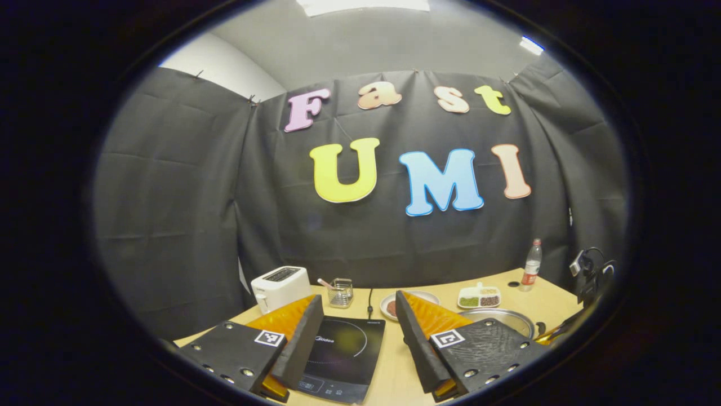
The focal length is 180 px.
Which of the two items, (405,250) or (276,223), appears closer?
(405,250)

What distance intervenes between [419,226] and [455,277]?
1.117ft

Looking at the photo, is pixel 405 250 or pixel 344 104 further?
pixel 344 104

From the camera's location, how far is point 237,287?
71.9cm

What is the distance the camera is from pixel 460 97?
758mm

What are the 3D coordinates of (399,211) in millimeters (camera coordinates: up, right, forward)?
(-25, 179, 782)

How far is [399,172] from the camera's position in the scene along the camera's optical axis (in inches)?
31.22

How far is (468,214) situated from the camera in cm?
71.5

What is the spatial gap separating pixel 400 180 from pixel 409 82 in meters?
0.729

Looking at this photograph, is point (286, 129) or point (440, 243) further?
point (286, 129)

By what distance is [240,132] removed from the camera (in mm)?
944

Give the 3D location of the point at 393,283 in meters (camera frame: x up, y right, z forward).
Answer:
(-0.414, 0.160, 0.764)

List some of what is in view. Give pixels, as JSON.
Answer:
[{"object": "cooktop", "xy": [341, 355]}]

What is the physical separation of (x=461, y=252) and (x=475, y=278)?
18.3 cm

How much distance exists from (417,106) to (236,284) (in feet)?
4.840

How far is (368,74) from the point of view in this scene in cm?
90.2

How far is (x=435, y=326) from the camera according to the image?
8.1 centimetres

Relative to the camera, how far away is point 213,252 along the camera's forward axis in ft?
2.177
